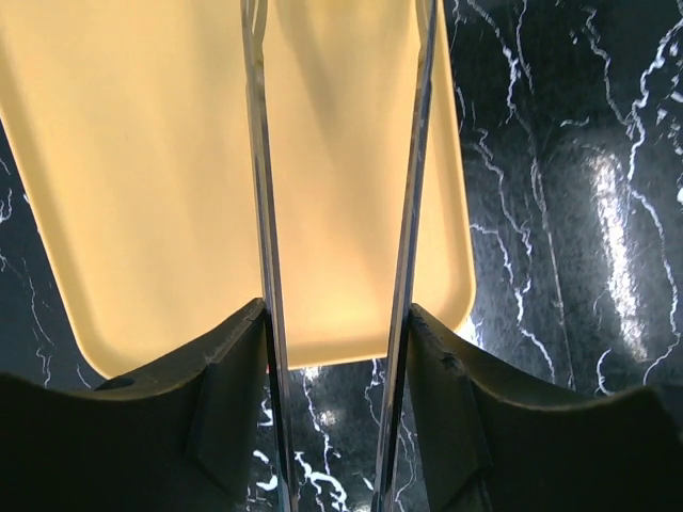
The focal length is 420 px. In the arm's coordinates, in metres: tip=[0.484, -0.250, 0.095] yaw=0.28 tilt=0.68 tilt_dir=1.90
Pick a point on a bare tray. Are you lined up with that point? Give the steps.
Bare tray: at (140, 192)
Where the gripper would land if lowered vertically: (345, 269)
Error right in the image ≈ -0.111 m
Error up in the image ≈ 0.040 m
Image right, in the arm's axes = (cos(yaw), sin(yaw)) = (cos(0.28), sin(0.28)) = (0.961, 0.276)
Image up, in the arm's axes = (-sin(yaw), cos(yaw)) = (-0.276, 0.961)
Move = error right × image right + error up × image up = -0.111 × (0.961, 0.276) + 0.040 × (-0.276, 0.961) = (-0.118, 0.008) m
Target = tip + move = (0.484, -0.250) + (-0.118, 0.008) = (0.366, -0.242) m
Length of the move = √((-0.118)² + 0.008²) = 0.118 m
Lined up (within 0.02 m)? 0.118 ≥ 0.02, so no
